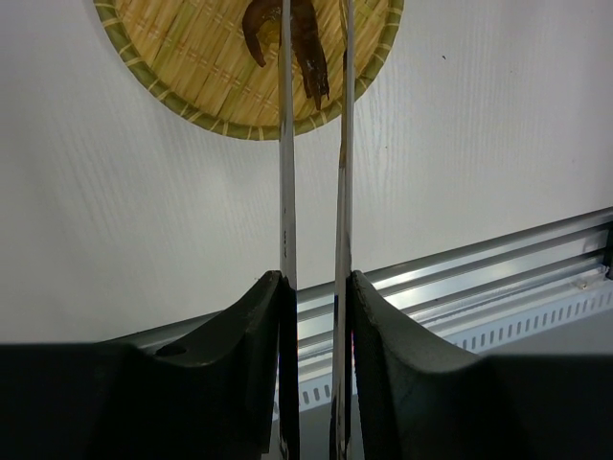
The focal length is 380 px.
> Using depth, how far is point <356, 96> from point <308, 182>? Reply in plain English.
The distance is about 72 mm.
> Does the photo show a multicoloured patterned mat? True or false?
false
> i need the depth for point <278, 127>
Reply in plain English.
That's 244 mm.
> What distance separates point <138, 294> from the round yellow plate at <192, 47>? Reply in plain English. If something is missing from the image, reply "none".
It comes to 183 mm.
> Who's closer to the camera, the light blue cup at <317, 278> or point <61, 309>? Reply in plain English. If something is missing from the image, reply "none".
none
